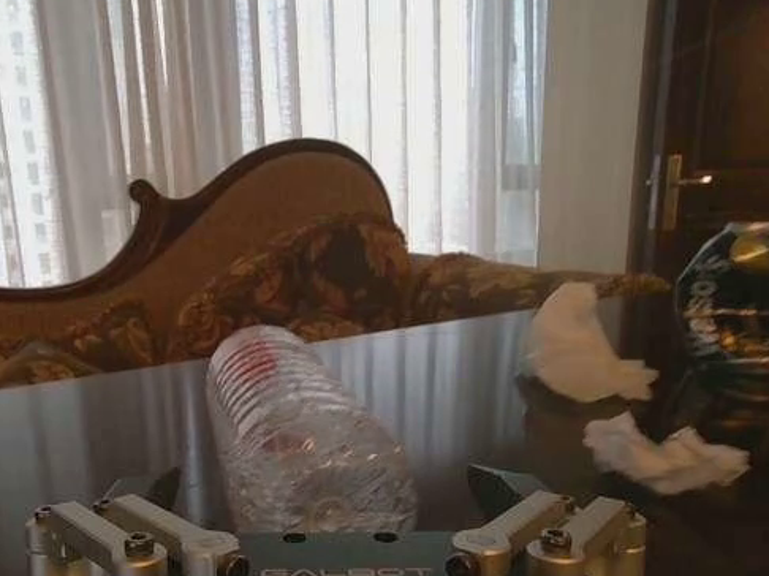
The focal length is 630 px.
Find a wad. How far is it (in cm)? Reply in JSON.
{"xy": [575, 348], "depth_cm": 40.5}
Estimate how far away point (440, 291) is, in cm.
164.7
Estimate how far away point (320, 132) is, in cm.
253.6
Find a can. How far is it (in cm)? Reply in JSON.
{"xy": [734, 306], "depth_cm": 42.5}
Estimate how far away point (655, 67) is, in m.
1.979
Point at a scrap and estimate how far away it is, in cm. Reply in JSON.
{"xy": [665, 456], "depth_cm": 27.0}
